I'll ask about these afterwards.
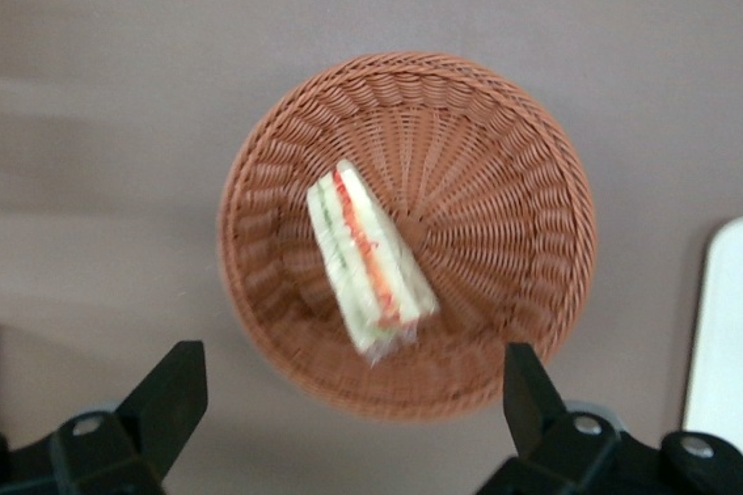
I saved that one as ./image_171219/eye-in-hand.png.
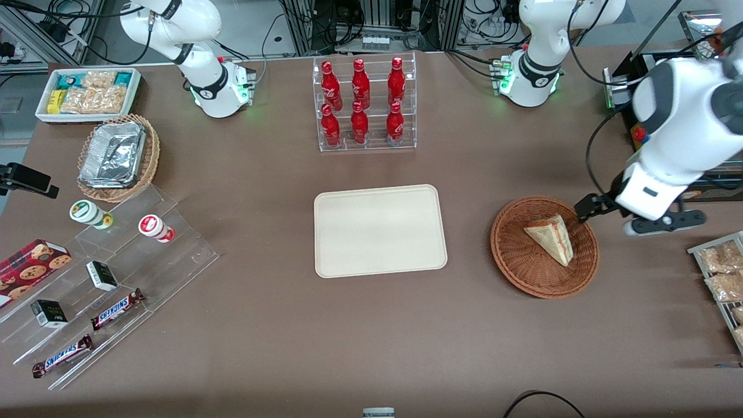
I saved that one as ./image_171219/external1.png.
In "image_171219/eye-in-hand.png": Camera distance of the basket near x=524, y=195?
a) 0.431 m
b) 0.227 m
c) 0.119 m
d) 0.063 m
a

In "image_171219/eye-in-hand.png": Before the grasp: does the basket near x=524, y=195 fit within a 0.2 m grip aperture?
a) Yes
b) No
b

